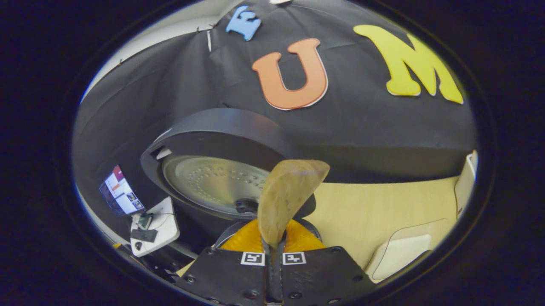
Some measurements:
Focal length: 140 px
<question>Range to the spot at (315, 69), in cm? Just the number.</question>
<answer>33.7</answer>
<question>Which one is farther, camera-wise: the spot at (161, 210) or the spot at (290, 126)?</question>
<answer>spot at (161, 210)</answer>
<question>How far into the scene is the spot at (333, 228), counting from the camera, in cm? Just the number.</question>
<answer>33.3</answer>
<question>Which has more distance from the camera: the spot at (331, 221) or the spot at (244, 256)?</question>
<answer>spot at (331, 221)</answer>
